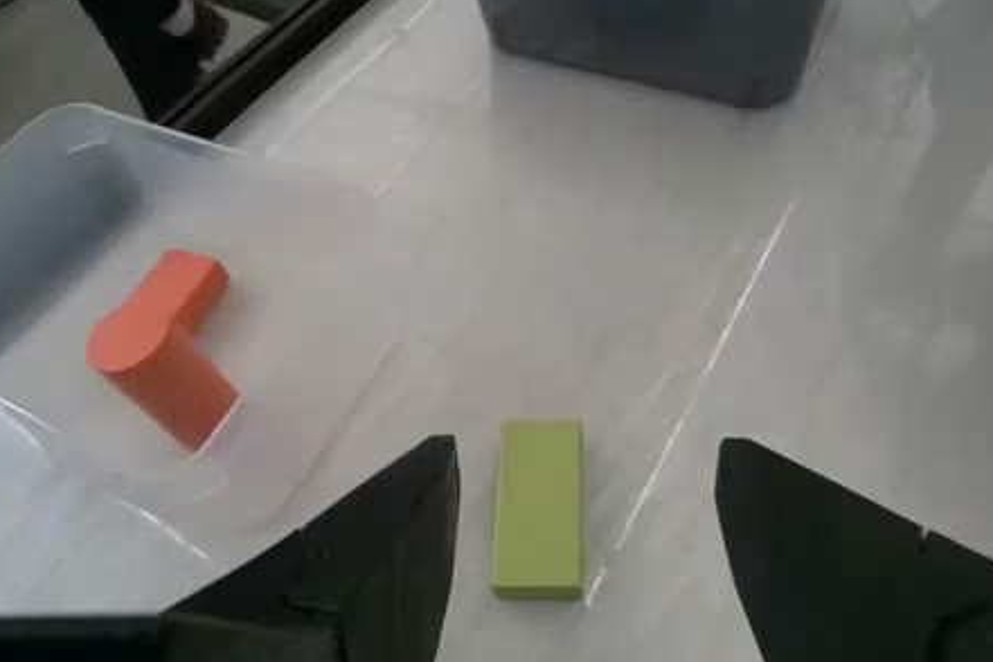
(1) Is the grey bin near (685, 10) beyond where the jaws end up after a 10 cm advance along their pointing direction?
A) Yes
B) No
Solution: A
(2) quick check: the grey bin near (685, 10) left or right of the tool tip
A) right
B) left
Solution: A
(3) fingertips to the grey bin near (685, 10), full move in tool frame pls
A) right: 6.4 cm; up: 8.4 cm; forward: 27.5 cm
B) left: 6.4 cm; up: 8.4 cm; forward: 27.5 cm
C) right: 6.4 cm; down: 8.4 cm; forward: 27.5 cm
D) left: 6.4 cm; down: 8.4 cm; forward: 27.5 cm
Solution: A
